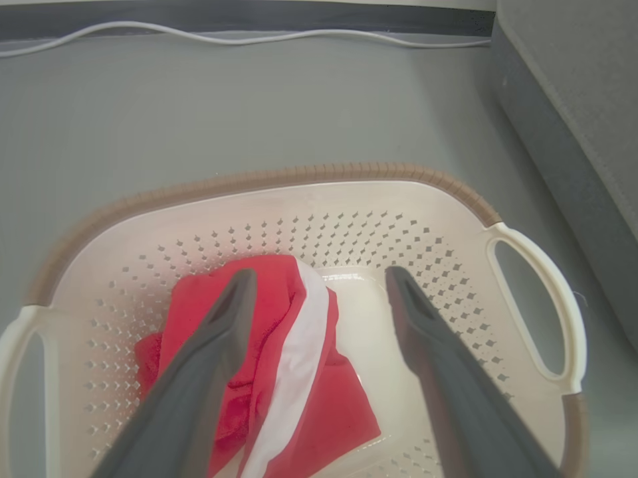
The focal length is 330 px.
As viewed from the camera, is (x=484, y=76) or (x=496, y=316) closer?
(x=496, y=316)

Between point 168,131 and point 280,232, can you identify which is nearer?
point 280,232

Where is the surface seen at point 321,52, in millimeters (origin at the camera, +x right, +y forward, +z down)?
(6, 505, -287)

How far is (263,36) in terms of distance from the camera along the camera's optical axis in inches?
19.54

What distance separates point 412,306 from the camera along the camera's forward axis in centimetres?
8.8

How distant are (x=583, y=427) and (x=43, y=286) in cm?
30.6

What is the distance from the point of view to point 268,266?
284 mm

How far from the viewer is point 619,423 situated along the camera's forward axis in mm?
341

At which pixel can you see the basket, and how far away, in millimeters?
(365,233), 297 millimeters

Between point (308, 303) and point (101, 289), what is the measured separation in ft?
0.49

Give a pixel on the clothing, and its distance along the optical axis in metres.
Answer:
(286, 372), 0.251 metres

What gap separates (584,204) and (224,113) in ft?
1.45

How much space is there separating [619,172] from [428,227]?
0.21m

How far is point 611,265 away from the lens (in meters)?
0.32

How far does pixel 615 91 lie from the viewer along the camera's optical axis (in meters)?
0.29

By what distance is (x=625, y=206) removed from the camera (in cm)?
29.2

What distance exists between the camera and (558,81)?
1.127 ft

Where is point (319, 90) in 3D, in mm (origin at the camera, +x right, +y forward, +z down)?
(3, 473, -214)

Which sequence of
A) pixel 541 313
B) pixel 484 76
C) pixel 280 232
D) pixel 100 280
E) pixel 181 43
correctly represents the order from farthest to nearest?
pixel 484 76 → pixel 181 43 → pixel 541 313 → pixel 280 232 → pixel 100 280

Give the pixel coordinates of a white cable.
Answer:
(224, 42)
